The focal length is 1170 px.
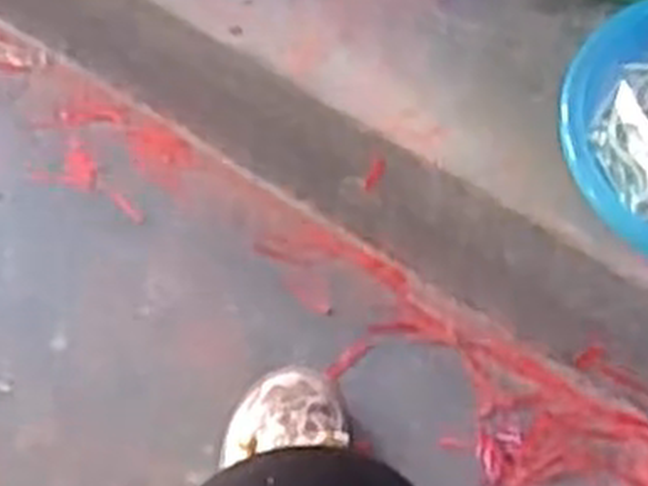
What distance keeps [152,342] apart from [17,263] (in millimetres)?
144

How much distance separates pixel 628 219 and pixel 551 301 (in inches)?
6.41

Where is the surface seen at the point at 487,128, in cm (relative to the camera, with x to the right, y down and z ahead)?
(11.7, -8.2, 82.7)

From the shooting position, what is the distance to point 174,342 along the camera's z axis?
966mm

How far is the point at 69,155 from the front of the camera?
107.2 centimetres

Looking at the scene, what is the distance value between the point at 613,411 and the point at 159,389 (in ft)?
1.163

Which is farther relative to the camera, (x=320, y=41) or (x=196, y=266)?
(x=196, y=266)

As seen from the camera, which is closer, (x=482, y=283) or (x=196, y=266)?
(x=482, y=283)

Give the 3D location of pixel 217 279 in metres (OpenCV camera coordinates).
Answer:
(-0.088, 0.030, 1.001)

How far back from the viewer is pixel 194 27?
0.887 meters

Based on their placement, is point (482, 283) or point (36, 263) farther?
point (36, 263)

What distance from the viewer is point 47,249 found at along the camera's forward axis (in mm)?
1023

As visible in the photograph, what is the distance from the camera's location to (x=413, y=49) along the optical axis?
0.870m

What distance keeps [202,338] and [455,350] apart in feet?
0.668

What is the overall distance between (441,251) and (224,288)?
193 millimetres

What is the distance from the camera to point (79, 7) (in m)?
1.012

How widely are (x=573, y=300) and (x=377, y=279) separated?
0.197 metres

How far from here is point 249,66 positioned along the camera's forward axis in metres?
0.880

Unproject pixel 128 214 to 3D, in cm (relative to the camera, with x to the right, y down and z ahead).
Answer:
(-16.8, -2.6, 104.3)

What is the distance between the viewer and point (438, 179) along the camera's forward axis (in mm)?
827

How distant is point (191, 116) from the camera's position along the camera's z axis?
1.048 meters
